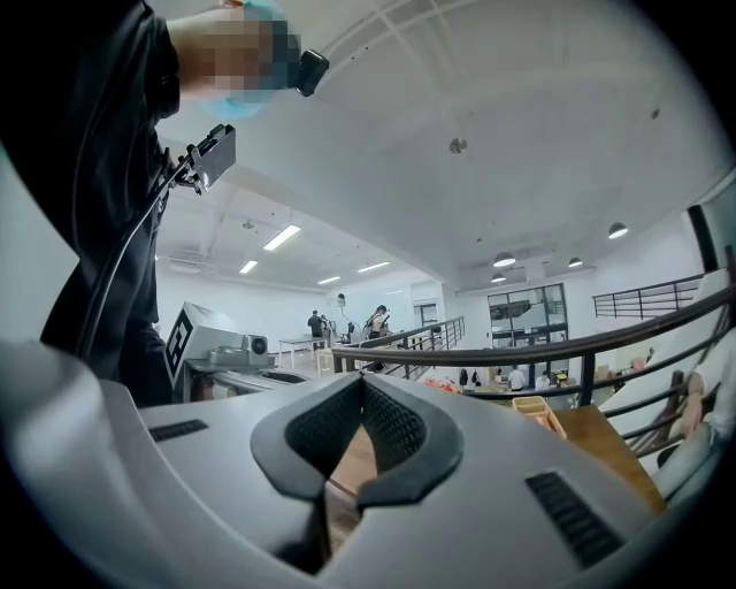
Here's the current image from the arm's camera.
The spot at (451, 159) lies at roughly 89.8 inches from the camera.
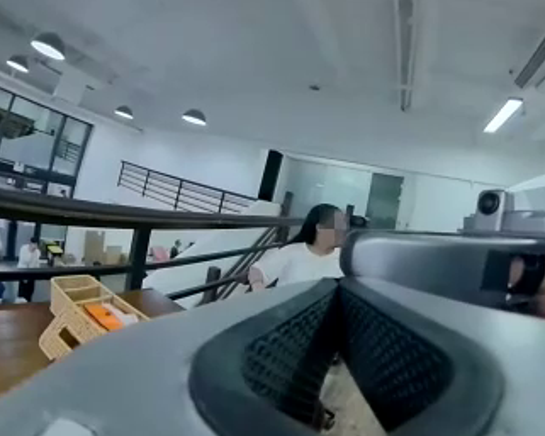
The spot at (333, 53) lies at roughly 139.1 inches from the camera.
